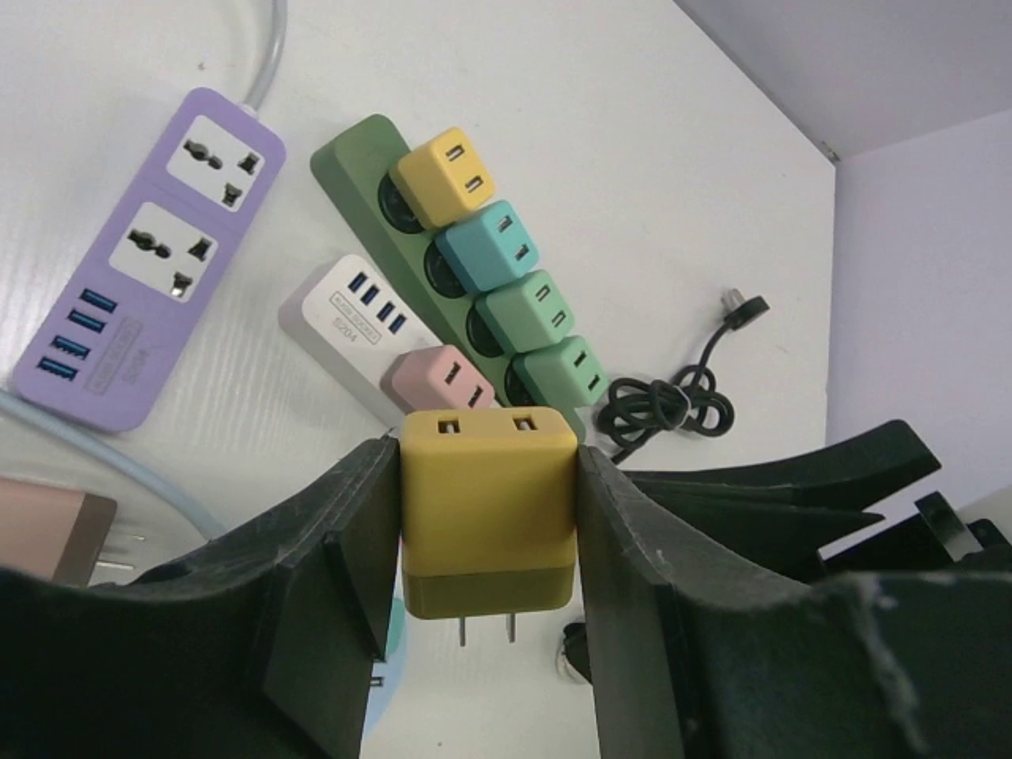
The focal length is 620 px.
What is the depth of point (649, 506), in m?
0.101
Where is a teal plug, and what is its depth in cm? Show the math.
Position in the image: (490, 252)
Opposite edges: (454, 269), (524, 229)
Span in the image = sqrt((524 - 454)**2 + (269 - 229)**2) = 81 px
True span ~ 4.7 cm
Depth = focal length * true span / span in the image = 620 * 4.7 / 81 = 36.0 cm
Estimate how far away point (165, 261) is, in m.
0.268
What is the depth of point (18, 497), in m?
0.234
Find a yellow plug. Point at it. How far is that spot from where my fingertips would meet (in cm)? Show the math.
Where the fingertips would meet: pixel (493, 453), depth ~ 15.0 cm
Yellow plug: pixel (486, 473), depth ~ 13.5 cm
Forward = object depth - fingertip depth = 13.5 - 15.0 = -1.5 cm
Right of the fingertips ~ -0.1 cm
Down from the fingertips ~ 0.3 cm
Straight-line distance = sqrt(forward**2 + right**2 + down**2) = sqrt((-1.5)**2 + (-0.1)**2 + 0.3**2) = 1.5 cm
